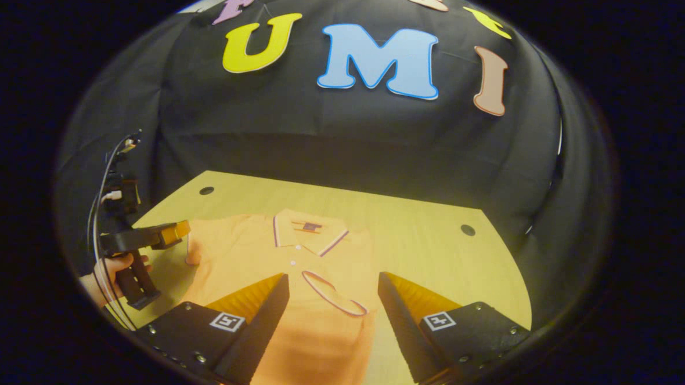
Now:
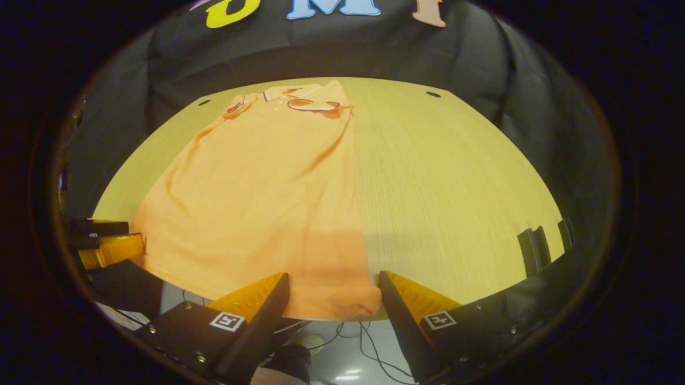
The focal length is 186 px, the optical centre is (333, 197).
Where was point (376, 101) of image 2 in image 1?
[407, 269]
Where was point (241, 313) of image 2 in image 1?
on the gripper
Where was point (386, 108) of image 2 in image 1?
hidden
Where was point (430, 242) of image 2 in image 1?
out of view
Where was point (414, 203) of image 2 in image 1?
out of view
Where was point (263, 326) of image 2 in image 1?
on the gripper
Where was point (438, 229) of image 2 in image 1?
out of view
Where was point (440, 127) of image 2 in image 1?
hidden
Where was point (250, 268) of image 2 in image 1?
out of view
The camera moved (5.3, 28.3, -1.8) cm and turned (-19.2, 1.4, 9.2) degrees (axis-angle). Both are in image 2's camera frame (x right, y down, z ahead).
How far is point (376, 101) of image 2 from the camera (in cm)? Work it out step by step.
In image 1: (407, 269)
Lens distortion: too large to triangulate
Depth ~ 37.9 cm
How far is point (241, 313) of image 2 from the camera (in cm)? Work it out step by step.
In image 1: it moves with the camera, so can't triangulate
Depth ~ 7.5 cm
